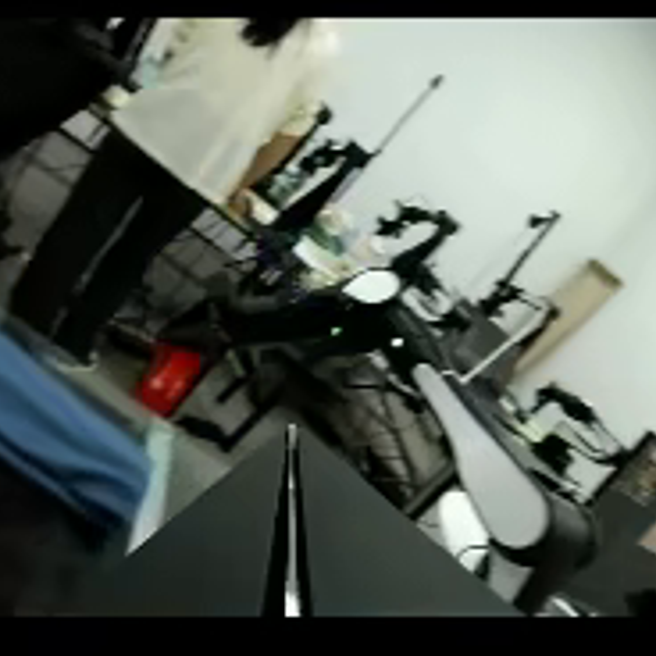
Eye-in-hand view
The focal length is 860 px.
> I need to know which of pixel x=543, y=119 and pixel x=229, y=48 is farther from the camera. Reply in plain English.
Pixel x=543, y=119 is more distant.
> In this picture, how far from the camera is pixel x=508, y=108? Reply in plain English.
Pixel x=508, y=108 sits about 474 cm away.
> What distance separates pixel x=201, y=490 from the camera? Reply in plain English.
Looks like 120 cm.
